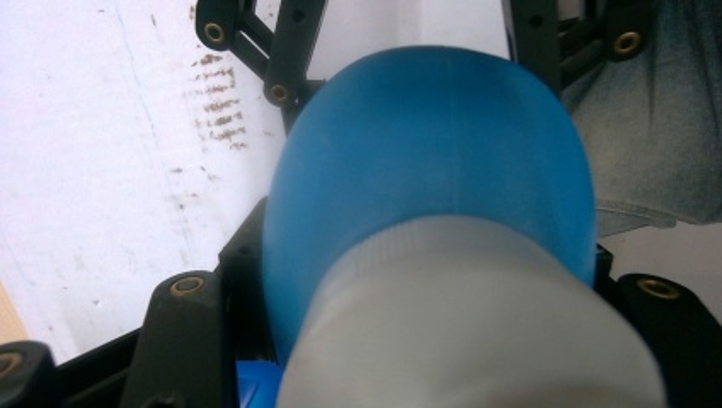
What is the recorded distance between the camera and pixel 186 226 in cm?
32.2

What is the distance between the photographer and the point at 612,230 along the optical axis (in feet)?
1.351

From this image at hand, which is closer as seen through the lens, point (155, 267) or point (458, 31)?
point (458, 31)

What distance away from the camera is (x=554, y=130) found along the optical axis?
8.2cm

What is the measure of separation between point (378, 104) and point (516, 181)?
0.034 meters

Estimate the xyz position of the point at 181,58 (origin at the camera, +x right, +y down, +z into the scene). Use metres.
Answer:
(-0.134, -0.109, 0.274)

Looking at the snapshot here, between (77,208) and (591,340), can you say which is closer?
(591,340)

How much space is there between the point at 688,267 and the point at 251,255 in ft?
4.207

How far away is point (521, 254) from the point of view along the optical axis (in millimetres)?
60

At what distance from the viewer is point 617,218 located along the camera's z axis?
39.0 cm

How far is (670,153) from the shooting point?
0.356 m

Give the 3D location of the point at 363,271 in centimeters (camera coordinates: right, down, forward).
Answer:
(0.0, 1.1, 6.1)

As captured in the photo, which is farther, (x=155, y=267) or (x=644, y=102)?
(x=644, y=102)

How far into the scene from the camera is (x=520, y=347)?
5.2 cm

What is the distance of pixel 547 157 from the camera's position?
3.10 inches

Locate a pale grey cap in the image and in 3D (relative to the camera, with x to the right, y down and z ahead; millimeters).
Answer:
(475,323), at (17, 17, 53)

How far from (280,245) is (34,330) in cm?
44.8

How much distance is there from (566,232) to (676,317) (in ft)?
0.085
